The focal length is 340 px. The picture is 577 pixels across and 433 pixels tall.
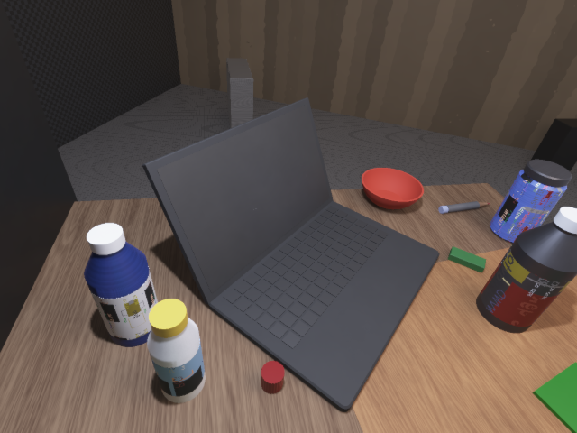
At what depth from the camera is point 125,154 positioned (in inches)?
92.63

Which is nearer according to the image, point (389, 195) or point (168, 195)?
point (168, 195)

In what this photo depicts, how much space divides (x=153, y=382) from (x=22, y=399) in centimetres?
12.2

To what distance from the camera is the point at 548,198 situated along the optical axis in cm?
51.3

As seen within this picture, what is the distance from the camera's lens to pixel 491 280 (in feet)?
1.446

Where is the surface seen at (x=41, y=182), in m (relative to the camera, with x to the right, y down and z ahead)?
(-0.344, -0.047, 0.471)

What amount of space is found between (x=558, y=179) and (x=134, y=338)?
608mm

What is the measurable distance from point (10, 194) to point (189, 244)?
0.221 metres

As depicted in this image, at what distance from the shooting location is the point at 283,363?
373 millimetres

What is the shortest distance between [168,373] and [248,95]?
7.867ft

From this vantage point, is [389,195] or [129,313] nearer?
[129,313]

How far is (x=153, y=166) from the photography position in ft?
1.181

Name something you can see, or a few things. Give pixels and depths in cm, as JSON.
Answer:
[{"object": "bottle", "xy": [120, 285], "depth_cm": 32.3}, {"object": "cap", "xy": [272, 377], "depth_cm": 34.5}]

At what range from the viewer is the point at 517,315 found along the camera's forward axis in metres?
0.418

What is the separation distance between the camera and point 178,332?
0.284 metres

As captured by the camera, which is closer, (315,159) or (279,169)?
(279,169)

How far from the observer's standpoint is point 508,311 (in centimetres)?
42.2

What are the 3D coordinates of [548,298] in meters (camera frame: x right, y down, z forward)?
(0.301, 0.094, 0.393)
